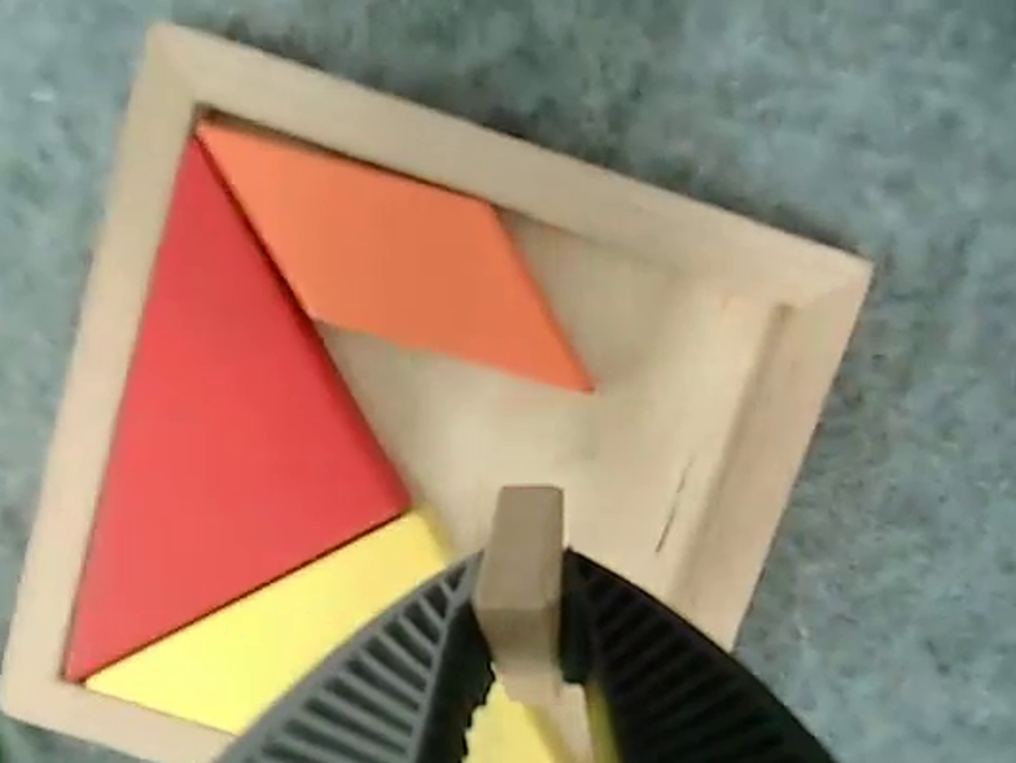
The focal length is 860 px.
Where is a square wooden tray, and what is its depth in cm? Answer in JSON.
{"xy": [501, 171], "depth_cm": 13.6}
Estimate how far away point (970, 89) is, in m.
0.141
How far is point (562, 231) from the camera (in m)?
0.146
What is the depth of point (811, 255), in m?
0.137
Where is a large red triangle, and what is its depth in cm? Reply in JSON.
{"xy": [207, 424], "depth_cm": 14.4}
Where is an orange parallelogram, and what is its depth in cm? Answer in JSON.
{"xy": [399, 259], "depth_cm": 13.9}
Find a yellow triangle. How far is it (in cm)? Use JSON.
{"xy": [303, 643], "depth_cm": 15.1}
